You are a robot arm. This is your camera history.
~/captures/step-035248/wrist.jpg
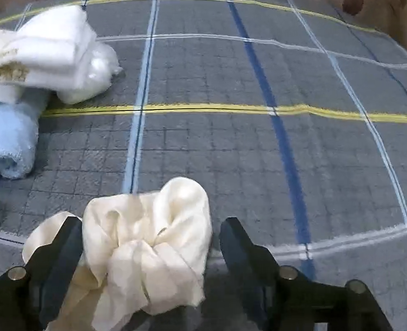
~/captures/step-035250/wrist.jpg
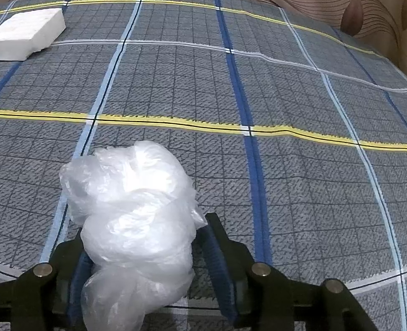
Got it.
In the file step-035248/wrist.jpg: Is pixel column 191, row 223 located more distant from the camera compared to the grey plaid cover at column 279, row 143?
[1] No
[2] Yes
[1] No
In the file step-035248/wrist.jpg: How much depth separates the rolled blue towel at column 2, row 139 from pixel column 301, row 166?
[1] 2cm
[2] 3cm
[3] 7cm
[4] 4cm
[4] 4cm
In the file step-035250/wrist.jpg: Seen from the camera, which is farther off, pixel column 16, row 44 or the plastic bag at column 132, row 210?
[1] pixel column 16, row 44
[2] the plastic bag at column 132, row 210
[1] pixel column 16, row 44
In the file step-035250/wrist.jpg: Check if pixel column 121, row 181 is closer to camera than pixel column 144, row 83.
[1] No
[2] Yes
[2] Yes
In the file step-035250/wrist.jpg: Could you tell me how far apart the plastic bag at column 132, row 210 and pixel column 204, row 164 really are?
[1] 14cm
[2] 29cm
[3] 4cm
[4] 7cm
[4] 7cm
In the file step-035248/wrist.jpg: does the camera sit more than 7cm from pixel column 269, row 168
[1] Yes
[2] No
[1] Yes
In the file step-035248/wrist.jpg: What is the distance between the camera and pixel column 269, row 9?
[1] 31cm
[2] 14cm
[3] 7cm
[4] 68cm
[1] 31cm
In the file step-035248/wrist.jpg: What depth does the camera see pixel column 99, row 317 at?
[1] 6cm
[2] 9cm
[2] 9cm
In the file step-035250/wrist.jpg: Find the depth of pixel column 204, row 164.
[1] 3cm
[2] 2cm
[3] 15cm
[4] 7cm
[3] 15cm
